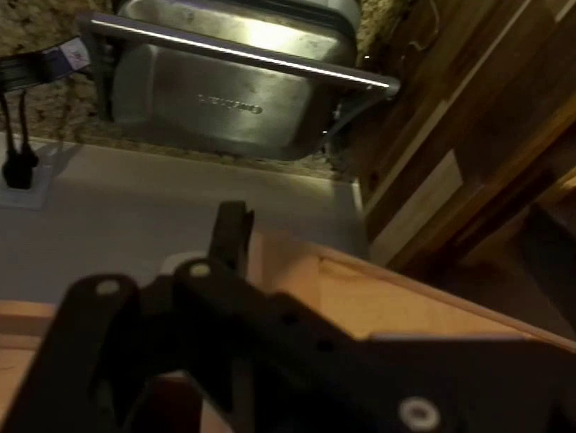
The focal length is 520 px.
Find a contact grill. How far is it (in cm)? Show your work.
Position in the image: (232, 94)
Edge pixels: (80, 19), (356, 58)
Size in the image = √((356 - 80)² + (58 - 19)²) = 279 px
Physical size ≈ 30.1 cm
Distance from the camera = focal length · physical size / size in the image = 520 · 30.1 / 279 = 56.1 cm
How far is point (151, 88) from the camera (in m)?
0.580
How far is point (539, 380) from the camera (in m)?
0.086
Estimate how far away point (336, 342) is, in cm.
8.6
